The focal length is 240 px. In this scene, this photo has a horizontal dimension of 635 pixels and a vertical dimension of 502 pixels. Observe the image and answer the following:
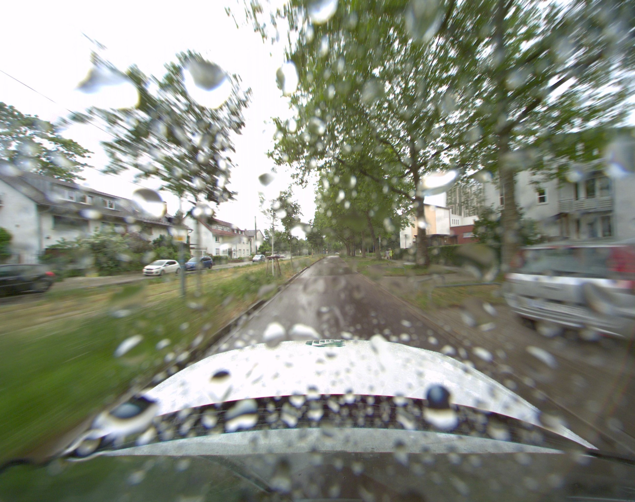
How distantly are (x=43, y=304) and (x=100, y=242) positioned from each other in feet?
48.0

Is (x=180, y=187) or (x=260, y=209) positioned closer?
(x=180, y=187)

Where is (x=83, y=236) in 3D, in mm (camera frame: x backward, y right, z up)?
(-20647, -20679, 1126)

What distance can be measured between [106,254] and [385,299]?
24652 mm

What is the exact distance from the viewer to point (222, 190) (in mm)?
5872

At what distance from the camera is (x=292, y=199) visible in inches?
762

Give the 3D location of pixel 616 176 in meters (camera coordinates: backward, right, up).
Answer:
(-16.81, 20.87, 5.10)

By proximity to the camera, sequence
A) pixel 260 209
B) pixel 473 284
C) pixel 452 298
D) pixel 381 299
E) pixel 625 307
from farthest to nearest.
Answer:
pixel 260 209 > pixel 473 284 > pixel 381 299 > pixel 452 298 > pixel 625 307

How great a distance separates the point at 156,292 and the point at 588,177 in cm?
2938

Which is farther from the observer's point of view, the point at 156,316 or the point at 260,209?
the point at 260,209

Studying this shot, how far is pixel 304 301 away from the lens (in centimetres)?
739

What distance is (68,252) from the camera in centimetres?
2255

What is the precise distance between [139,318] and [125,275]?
23.9m

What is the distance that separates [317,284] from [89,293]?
33.6 feet

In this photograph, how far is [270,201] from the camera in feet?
43.8

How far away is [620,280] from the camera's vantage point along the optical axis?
2838 millimetres

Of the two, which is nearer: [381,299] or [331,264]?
[381,299]

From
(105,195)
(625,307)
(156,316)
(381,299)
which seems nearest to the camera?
(625,307)

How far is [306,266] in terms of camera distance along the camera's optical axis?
75.6ft

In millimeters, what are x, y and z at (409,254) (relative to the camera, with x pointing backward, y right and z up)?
(-28062, 10295, -526)

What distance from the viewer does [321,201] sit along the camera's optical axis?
2744cm

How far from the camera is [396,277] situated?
12.7m

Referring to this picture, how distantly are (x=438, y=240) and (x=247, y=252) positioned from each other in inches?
2143
